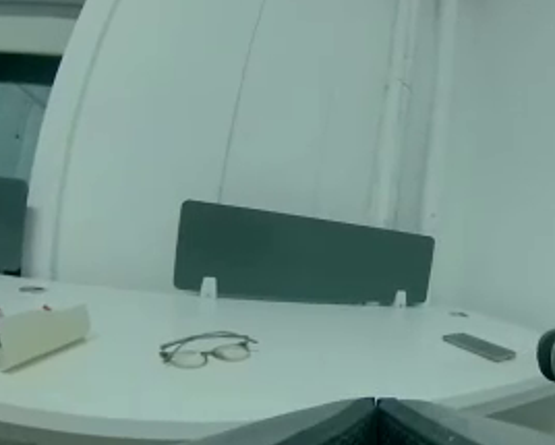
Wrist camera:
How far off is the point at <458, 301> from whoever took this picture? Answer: Around 43.3 in.
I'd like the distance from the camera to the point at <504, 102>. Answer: Around 40.7 in.
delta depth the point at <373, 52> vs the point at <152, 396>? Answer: Around 31.3 in.
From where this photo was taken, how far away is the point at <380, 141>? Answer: Around 43.2 in.
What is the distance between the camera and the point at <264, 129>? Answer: Around 41.6 in.
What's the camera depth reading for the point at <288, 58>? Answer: Around 42.4 in.
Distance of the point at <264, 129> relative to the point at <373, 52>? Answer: Around 22.0 in.
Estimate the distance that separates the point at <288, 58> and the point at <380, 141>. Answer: Around 17.5 in.
